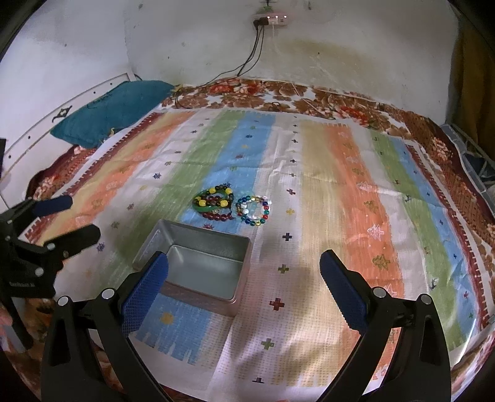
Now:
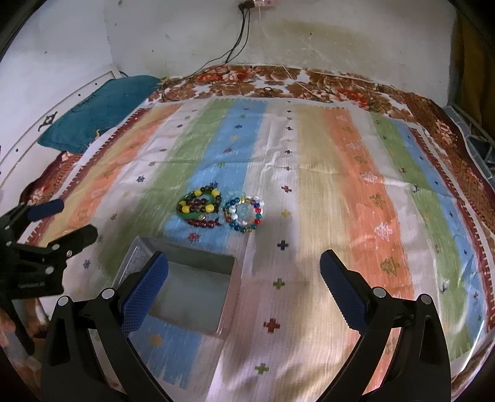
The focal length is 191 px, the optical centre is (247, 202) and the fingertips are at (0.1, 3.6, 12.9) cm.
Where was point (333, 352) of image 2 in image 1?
[331, 332]
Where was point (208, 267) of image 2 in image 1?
[221, 254]
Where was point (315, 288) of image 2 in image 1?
[315, 274]
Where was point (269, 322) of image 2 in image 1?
[274, 301]
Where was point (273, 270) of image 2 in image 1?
[279, 258]
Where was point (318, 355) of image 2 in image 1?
[318, 334]
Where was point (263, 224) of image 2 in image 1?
[270, 219]
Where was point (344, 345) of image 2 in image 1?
[341, 327]
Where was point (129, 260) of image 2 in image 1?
[150, 242]
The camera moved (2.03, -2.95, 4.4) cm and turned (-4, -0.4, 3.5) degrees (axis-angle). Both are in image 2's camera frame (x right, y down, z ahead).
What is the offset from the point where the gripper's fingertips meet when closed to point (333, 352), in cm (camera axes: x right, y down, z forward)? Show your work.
Match in image 1: (331, 332)
Lens distortion: too large to triangulate
Depth ~ 16.2 cm
Right of the camera ~ 10.7 cm
Down from the camera ~ 18.5 cm
Offset = (right, down, depth) - fingertips = (10.7, 18.5, 16.2) - (0.1, 3.6, 12.9) = (10.6, 14.9, 3.3) cm
Between the fingers? no
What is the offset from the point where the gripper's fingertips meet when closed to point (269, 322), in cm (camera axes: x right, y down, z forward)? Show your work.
Match in image 1: (274, 301)
Lens distortion: too large to triangulate
Depth ~ 19.8 cm
Right of the camera ~ 2.7 cm
Down from the camera ~ 14.7 cm
Offset = (right, down, depth) - fingertips = (2.7, 14.7, 19.8) - (0.1, 3.6, 12.9) = (2.6, 11.1, 6.9) cm
Between the fingers? no
